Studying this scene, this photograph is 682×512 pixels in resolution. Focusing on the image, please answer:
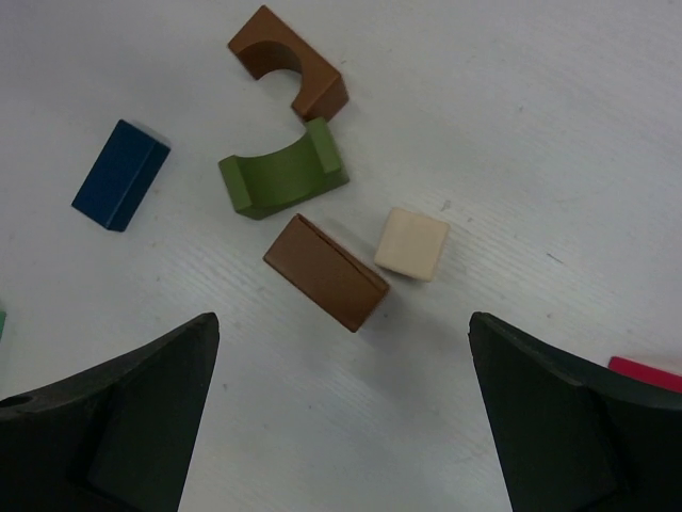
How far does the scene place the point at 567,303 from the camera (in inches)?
8.48

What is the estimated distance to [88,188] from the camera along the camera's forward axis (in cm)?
23.9

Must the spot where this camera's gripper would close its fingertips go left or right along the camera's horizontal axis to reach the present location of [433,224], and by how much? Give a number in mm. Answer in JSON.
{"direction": "right", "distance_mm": 41}

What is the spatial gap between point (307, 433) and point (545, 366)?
16.8 centimetres

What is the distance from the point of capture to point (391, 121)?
232 mm

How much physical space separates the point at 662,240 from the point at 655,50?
0.10m

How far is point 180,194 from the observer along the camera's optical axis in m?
0.25

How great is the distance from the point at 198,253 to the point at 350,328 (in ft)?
0.34

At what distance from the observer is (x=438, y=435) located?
221mm

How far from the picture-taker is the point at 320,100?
8.31 inches

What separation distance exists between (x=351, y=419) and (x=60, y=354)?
18.1 cm

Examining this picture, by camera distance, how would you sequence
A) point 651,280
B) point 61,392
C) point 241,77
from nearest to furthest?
1. point 61,392
2. point 651,280
3. point 241,77

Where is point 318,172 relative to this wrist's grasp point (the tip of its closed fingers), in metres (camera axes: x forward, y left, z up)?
(0.065, 0.015, 0.064)

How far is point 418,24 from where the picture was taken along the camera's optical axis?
0.23 m

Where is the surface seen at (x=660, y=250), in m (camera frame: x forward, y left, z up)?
(0.210, -0.158, 0.006)

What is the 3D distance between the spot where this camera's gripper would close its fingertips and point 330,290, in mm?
52

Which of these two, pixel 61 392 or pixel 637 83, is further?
pixel 637 83

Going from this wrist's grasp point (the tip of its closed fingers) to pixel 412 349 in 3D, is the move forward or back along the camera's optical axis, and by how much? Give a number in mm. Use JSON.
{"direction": "forward", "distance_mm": 76}

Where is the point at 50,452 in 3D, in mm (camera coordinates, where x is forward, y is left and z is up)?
(65, 47, -30)

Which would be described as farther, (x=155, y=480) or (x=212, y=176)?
(x=212, y=176)

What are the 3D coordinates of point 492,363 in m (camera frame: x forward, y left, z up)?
(0.126, -0.043, -0.030)

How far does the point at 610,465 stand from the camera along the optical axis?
71 mm

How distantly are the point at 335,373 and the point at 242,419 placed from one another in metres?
0.06

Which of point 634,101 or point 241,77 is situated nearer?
point 634,101

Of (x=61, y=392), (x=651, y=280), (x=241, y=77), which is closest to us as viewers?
(x=61, y=392)

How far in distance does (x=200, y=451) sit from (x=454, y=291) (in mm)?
169

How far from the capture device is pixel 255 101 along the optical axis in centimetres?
24.2
